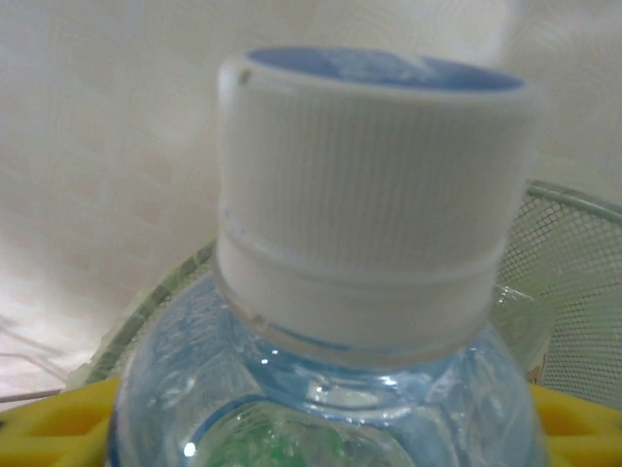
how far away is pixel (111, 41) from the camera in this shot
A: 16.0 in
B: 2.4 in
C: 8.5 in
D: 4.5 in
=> C
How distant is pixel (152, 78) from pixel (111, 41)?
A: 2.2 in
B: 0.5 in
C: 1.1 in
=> C
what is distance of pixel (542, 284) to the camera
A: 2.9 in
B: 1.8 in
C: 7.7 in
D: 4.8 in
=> C
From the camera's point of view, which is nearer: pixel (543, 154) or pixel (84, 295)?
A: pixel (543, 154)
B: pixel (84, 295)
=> A
